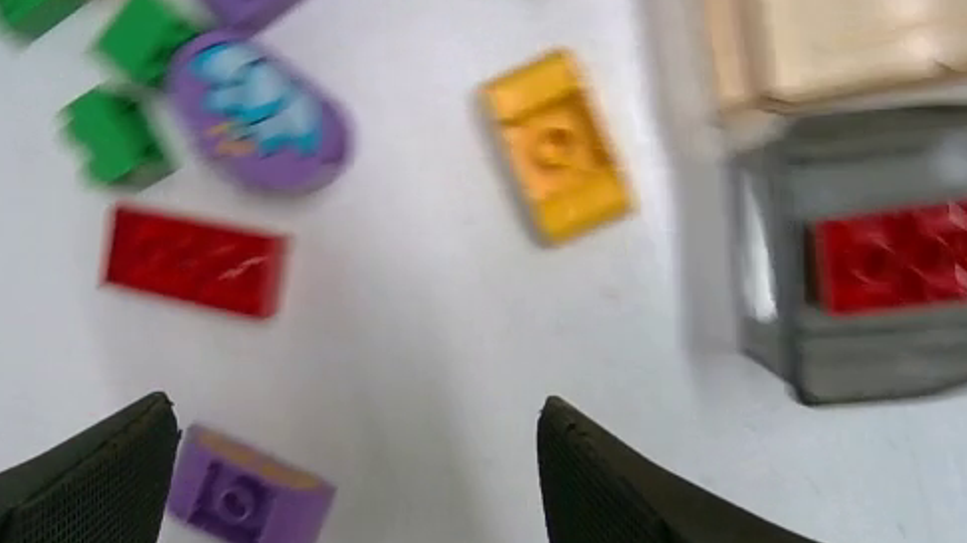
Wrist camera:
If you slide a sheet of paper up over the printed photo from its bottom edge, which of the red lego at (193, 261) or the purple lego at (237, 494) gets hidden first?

the purple lego

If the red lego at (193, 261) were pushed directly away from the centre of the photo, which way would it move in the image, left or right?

left

